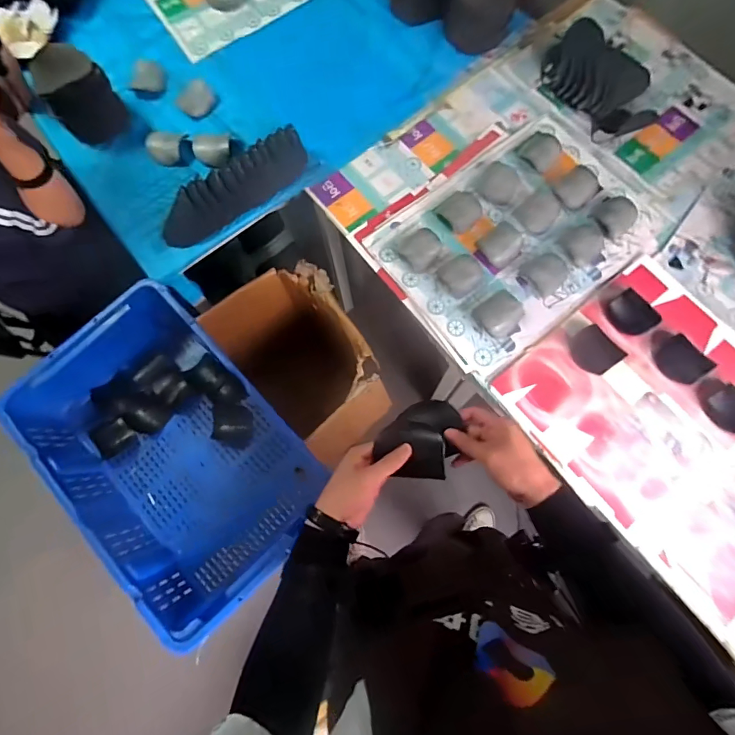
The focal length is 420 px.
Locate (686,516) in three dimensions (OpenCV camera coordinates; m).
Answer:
(0.612, 0.286, 0.814)

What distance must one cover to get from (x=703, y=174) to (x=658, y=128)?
0.498 ft

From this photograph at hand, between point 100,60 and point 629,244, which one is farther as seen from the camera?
point 100,60

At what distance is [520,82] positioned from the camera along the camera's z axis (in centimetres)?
114.2

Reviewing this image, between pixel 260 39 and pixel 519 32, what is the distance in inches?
27.86

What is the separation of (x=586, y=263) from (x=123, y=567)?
1148 mm

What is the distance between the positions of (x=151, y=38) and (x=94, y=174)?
0.471 m

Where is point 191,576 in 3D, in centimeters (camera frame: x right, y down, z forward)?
(-40.1, 47.5, 96.7)

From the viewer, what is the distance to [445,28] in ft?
3.733

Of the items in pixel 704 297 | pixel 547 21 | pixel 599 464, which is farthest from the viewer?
pixel 547 21

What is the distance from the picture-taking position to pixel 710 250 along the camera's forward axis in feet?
3.092

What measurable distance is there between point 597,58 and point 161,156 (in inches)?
40.92

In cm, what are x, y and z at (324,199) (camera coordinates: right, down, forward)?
(-10.3, -40.6, 102.8)

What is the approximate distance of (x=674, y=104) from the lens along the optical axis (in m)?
1.069

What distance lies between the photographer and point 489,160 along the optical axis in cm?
101.6

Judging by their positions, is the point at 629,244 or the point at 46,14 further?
the point at 46,14

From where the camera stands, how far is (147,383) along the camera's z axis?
3.440 ft

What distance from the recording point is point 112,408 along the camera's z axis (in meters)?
1.046

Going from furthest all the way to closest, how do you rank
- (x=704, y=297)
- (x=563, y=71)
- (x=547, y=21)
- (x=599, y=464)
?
(x=547, y=21), (x=563, y=71), (x=704, y=297), (x=599, y=464)

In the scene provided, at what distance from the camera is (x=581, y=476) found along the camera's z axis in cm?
82.3

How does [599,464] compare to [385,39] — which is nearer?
[599,464]

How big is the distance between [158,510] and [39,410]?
34.6cm

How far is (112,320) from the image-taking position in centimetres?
96.9
